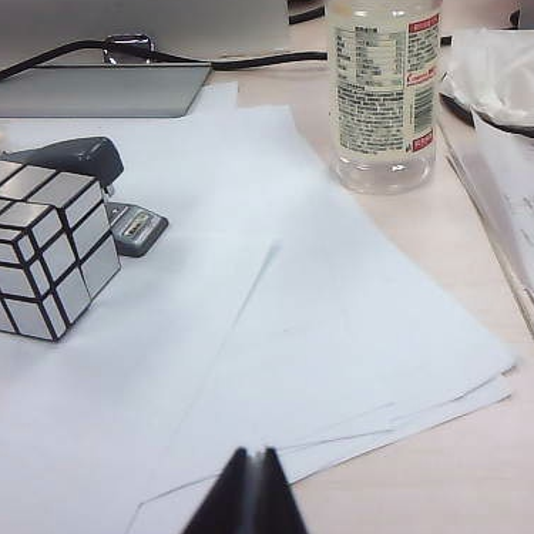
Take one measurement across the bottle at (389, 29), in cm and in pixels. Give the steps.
Physical span ~ 5.7 cm
Endpoints: (329, 29), (437, 29)
Span in pixels = 437 - 329 = 108 px
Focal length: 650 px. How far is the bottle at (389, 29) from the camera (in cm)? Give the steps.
Depth = focal length * physical span / span in pixels = 650 * 5.7 / 108 = 34.3 cm
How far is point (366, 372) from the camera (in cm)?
27.6
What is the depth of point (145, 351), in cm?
29.3
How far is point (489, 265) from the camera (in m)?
0.329
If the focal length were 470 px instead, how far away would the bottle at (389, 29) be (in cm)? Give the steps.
Depth = focal length * physical span / span in pixels = 470 * 5.7 / 108 = 24.8 cm
